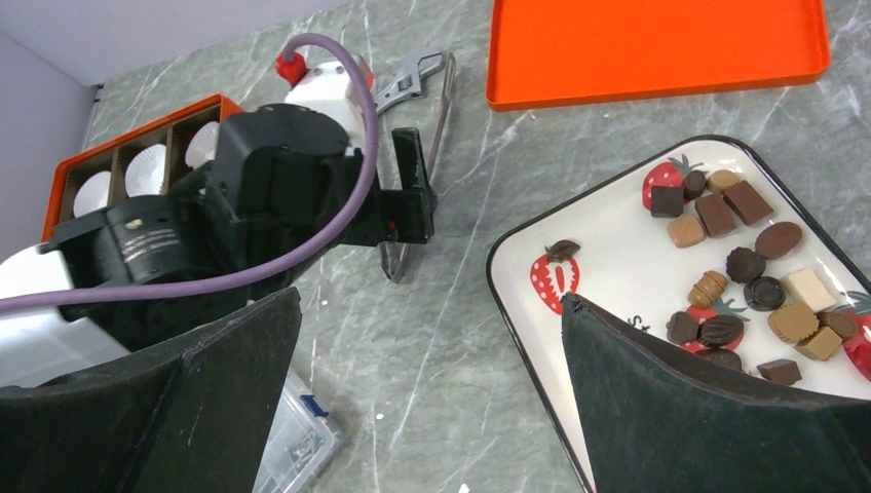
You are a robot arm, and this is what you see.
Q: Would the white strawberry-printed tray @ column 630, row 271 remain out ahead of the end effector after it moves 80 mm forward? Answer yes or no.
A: yes
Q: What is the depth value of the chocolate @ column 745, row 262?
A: about 362 mm
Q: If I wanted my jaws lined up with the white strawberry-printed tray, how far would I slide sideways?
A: 176 mm to the right
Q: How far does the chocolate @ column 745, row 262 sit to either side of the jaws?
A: 252 mm to the right
